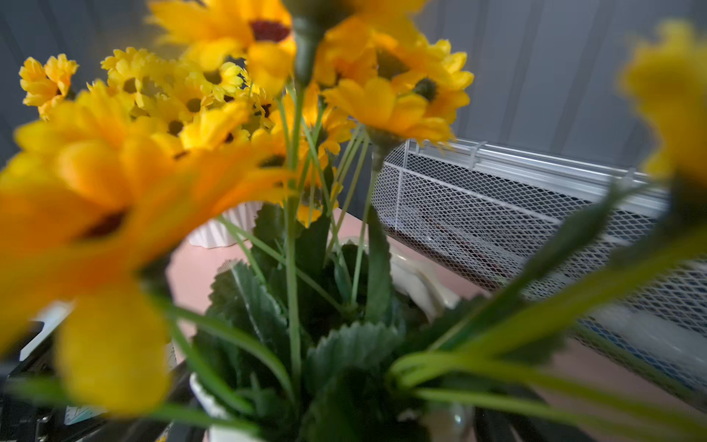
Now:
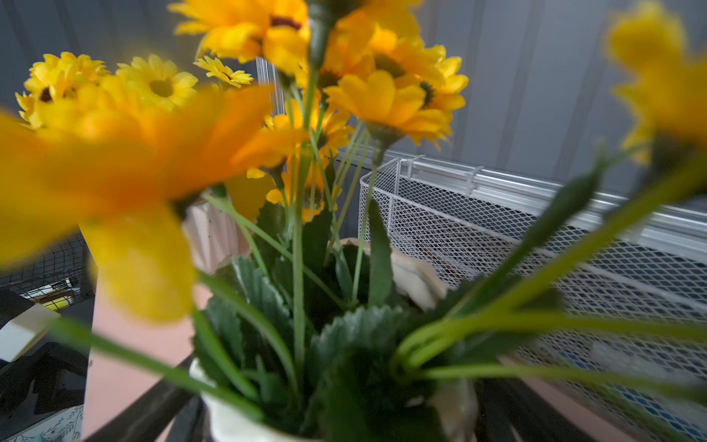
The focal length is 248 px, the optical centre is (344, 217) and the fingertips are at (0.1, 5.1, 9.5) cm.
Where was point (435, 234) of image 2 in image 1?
[441, 203]
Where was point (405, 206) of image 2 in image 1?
[414, 178]
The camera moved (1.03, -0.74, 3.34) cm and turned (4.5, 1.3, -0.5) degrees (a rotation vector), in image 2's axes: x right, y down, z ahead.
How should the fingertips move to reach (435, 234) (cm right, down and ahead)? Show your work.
Same point in image 1: (441, 203)
Lens distortion: small, but non-square pixels can throw off triangulation
Estimated depth: about 27.1 cm
Right of the camera: about 10.0 cm
Down from the camera: about 1.7 cm
Offset = (right, down, depth) - fingertips = (10.0, 1.7, 27.1) - (0.1, 5.1, 9.5) = (9.9, -3.4, 17.6) cm
Between the fingers? no
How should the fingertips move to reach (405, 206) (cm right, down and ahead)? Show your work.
Same point in image 1: (414, 178)
Lens distortion: small
Corrected for the turn = (414, 178) rotated by (-4.5, -1.3, 0.5) degrees = (408, 199)
Shift in y = 199 - 206 = -7 px, too small to triangulate
Estimated depth: about 27.0 cm
Right of the camera = (x - centre x) * depth / focal length = (405 - 344) * 27.0 / 248 = 6.6 cm
Down from the camera = (y - centre y) * depth / focal length = (206 - 217) * 27.0 / 248 = -1.2 cm
Offset = (right, down, depth) - fingertips = (6.6, -1.2, 27.0) - (0.1, 5.1, 9.5) = (6.5, -6.3, 17.5) cm
Between the fingers? no
